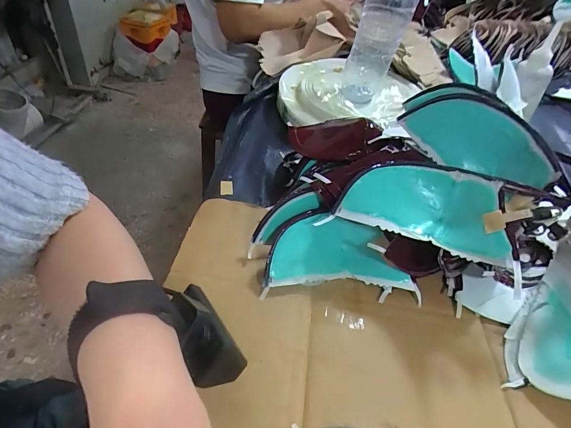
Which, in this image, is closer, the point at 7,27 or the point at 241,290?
the point at 241,290

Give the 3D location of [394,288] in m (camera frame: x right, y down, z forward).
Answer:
(0.106, 0.073, 0.350)

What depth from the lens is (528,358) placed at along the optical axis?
30.6 centimetres

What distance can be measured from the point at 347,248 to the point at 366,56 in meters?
0.332

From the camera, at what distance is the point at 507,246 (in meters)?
0.269

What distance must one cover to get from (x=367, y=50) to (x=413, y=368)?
44.7 centimetres

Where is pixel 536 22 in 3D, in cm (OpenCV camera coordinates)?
(63.4, -48.8, 93.7)

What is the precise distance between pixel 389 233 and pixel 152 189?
4.476 ft

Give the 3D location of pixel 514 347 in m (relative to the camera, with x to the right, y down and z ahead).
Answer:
(0.199, 0.116, 0.320)

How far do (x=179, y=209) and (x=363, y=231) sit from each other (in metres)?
1.160

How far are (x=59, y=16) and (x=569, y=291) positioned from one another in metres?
2.269

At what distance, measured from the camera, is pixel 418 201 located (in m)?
0.334

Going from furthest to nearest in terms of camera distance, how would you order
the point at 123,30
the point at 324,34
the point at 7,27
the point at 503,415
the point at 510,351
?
the point at 123,30 > the point at 7,27 > the point at 324,34 > the point at 510,351 > the point at 503,415

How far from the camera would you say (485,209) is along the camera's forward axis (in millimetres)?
305

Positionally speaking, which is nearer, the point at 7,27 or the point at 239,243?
the point at 239,243

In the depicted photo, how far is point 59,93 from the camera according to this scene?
5.906 feet

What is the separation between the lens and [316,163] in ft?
1.354

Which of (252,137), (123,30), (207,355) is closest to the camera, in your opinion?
(207,355)

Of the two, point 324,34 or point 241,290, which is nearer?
point 241,290

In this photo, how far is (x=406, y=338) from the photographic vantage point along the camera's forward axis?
31.9 cm

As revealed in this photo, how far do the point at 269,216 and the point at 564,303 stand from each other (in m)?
0.272

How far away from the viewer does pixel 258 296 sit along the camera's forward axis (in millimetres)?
329

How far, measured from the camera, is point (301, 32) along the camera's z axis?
730mm
